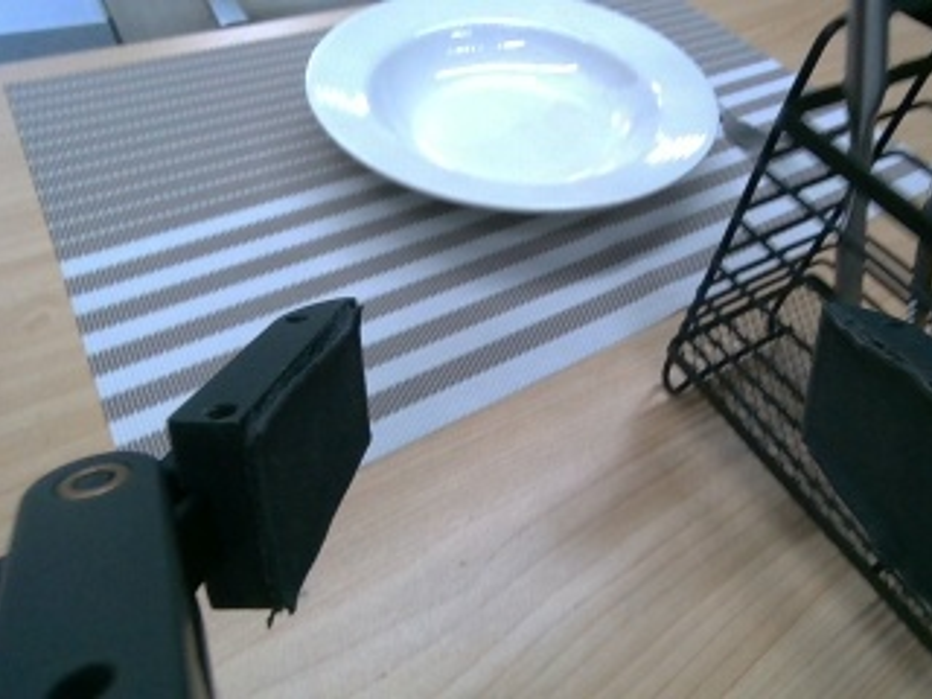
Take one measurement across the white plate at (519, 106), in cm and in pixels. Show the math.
Physical size ~ 20.1 cm
Opposite edges: (313, 106), (715, 106)
Size in pixels = 715 - 313 = 402 px
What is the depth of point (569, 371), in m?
0.258
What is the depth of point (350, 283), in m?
0.274
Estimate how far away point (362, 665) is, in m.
0.185
